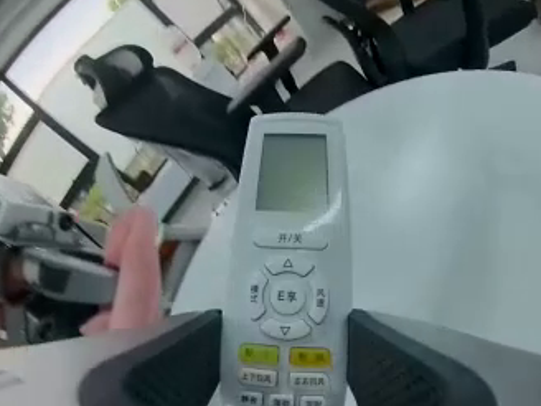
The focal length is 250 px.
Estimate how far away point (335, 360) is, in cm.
8.2
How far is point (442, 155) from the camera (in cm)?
18.2
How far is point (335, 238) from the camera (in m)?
0.10
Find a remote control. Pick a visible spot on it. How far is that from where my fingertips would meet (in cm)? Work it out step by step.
Where the fingertips would meet: pixel (272, 308), depth ≈ 10.7 cm
Remote control: pixel (287, 302), depth ≈ 8.9 cm
Ahead = object depth - fingertip depth = 8.9 - 10.7 = -1.8 cm
Right of the fingertips ≈ 0.7 cm
Down from the fingertips ≈ -1.1 cm
Straight-line distance = sqrt(ahead^2 + right^2 + down^2) = sqrt((-1.8)^2 + 0.7^2 + (-1.1)^2) = 2.2 cm
